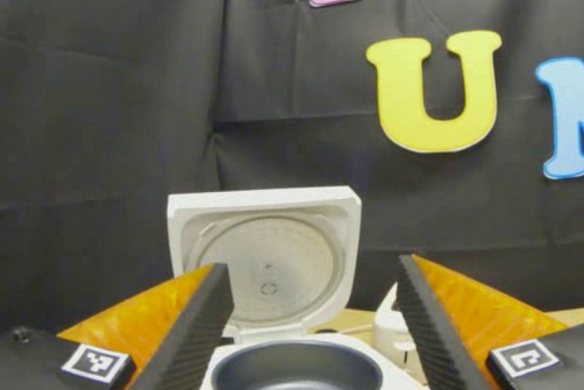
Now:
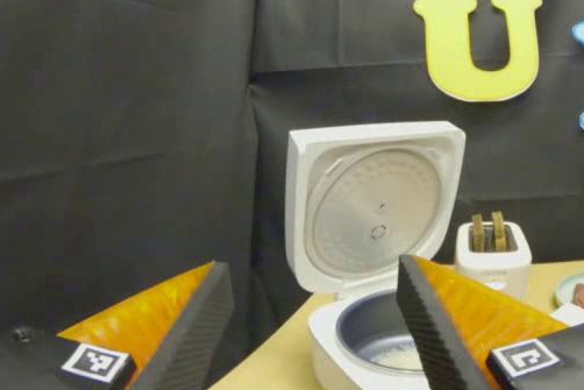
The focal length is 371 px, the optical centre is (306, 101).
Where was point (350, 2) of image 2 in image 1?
[307, 51]
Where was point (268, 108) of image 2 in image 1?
[230, 157]
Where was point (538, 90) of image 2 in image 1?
[497, 137]
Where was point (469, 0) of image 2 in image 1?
[423, 45]
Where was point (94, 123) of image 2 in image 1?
[54, 170]
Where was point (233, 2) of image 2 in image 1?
[197, 53]
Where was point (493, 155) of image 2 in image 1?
[449, 207]
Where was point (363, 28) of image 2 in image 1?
[318, 77]
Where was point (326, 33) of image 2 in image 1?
[283, 83]
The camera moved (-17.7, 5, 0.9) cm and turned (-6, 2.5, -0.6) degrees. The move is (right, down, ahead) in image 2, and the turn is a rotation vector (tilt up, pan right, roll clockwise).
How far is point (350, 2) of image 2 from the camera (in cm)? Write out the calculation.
In image 1: (307, 51)
Lens distortion: too large to triangulate
Depth by eye ≈ 108.7 cm
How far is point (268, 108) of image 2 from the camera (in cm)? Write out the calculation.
In image 1: (230, 157)
Lens distortion: too large to triangulate
Depth by eye ≈ 115.2 cm
